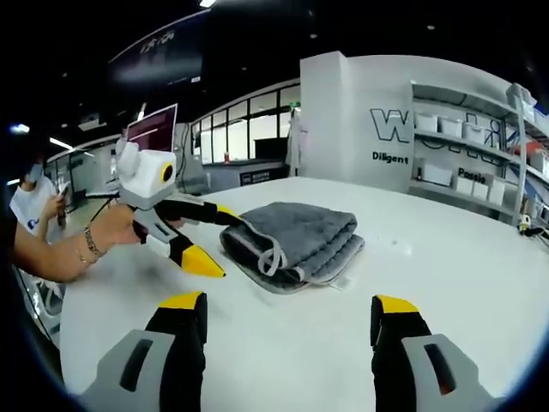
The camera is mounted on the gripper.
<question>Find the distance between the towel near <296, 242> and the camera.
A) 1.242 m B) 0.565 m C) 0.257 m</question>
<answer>C</answer>
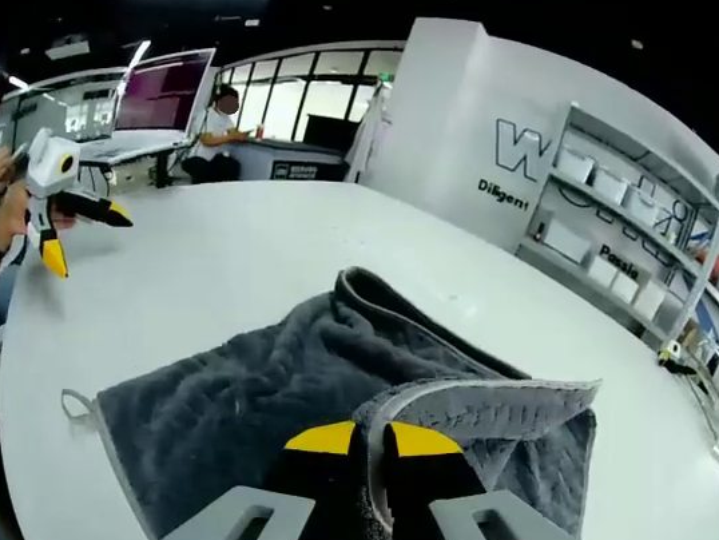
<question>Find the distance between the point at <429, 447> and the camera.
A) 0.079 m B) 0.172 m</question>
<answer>A</answer>
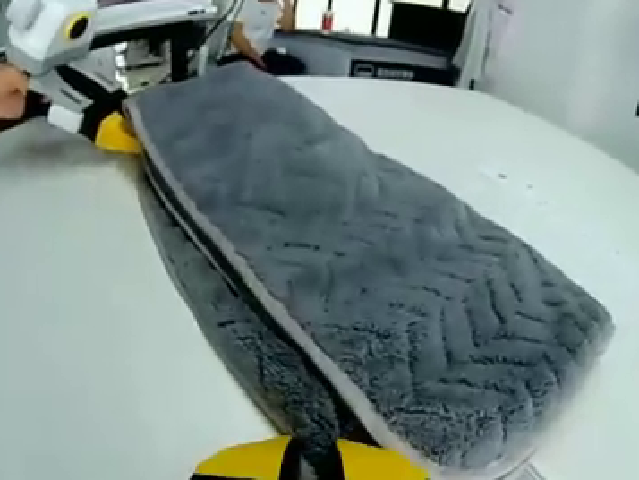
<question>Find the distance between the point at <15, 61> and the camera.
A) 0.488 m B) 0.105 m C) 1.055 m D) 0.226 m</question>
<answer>D</answer>
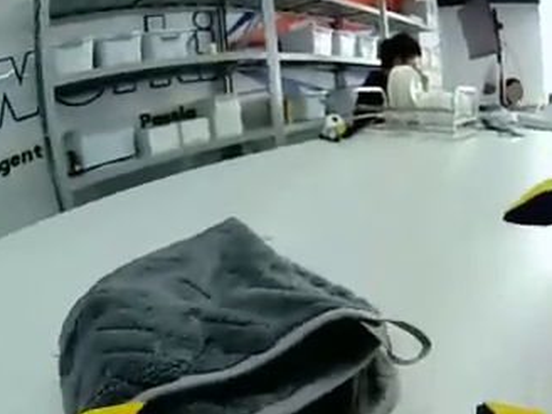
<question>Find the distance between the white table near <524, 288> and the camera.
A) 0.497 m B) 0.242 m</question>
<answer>B</answer>
